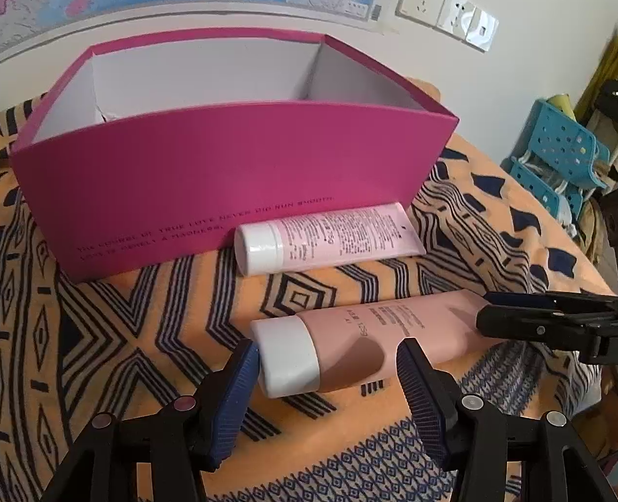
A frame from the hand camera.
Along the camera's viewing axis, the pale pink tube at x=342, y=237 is 19.8 cm out.
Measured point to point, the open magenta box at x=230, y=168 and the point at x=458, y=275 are 19.3 cm apart.
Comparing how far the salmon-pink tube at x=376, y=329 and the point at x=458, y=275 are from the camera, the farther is the point at x=458, y=275.
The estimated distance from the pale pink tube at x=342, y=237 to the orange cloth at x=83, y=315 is 17.7 cm.
